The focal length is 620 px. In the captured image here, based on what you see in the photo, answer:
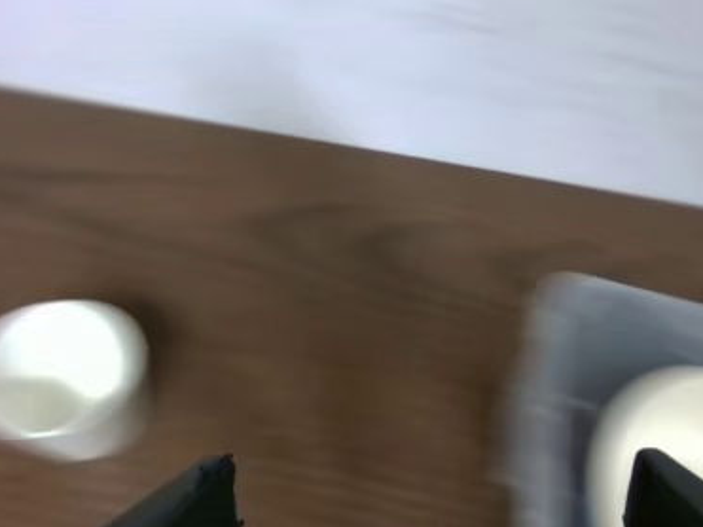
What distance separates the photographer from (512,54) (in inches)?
17.75

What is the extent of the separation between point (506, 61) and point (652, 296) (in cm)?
21.7

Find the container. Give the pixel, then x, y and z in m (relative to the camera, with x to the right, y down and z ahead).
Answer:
(552, 397), at (0.102, 0.068, 0.303)

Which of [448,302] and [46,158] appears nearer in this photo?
[448,302]

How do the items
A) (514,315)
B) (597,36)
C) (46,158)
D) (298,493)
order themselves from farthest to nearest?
(46,158) > (514,315) > (597,36) > (298,493)

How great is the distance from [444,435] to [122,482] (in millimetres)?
207

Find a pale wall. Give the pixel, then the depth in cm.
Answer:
[569,38], 43.2 cm

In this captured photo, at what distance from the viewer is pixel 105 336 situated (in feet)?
1.199

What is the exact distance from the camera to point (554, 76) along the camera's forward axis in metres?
0.463

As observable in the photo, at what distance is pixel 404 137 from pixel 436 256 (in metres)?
0.114

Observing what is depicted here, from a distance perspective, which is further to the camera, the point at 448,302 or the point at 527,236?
the point at 527,236

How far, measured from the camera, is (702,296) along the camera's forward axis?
1.681ft

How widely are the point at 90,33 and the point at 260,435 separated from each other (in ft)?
1.095

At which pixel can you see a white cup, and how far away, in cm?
(50,381), 36.2 cm

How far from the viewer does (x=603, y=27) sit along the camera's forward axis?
42.0 cm

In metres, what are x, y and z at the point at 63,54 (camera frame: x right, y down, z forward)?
(-0.229, -0.168, 0.520)

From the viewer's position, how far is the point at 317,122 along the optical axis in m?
0.543

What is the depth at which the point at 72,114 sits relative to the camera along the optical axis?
21.54 inches

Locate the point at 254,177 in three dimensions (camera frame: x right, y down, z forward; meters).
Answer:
(-0.079, -0.072, 0.531)

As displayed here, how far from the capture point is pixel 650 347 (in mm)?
370
